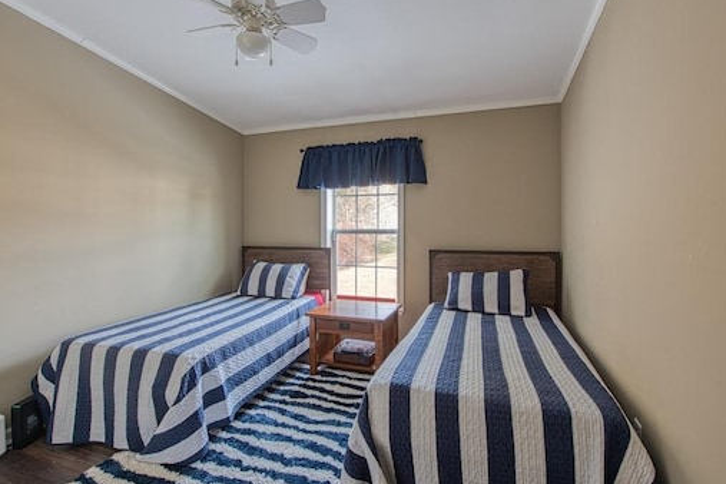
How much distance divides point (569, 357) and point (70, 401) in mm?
2727

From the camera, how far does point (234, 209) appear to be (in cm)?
377

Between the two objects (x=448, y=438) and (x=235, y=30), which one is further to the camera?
(x=235, y=30)

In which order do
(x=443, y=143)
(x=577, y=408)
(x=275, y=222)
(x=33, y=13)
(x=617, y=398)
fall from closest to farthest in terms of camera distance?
(x=577, y=408), (x=617, y=398), (x=33, y=13), (x=443, y=143), (x=275, y=222)

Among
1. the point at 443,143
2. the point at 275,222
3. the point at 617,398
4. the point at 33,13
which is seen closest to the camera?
the point at 617,398

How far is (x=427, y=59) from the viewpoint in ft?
7.69

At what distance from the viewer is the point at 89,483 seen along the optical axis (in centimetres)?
163

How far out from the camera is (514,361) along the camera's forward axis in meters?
1.74

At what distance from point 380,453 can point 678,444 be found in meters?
0.99

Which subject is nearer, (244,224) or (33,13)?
(33,13)

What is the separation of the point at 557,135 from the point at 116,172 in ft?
11.7

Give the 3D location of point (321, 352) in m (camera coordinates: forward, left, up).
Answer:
(3.01, 0.37, -0.96)

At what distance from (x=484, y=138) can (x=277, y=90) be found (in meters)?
1.89

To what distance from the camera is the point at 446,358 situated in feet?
5.77

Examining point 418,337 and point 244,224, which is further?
point 244,224

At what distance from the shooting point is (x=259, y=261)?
3654 millimetres

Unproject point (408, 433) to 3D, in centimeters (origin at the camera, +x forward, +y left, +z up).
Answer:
(139, -18, -75)

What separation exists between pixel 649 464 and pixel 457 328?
1168 millimetres

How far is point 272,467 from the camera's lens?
1.74m

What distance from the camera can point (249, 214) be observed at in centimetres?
391

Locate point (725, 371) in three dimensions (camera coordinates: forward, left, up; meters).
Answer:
(0.87, -0.88, -0.31)

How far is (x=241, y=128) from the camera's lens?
12.4ft

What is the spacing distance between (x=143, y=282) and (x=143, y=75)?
5.48 feet
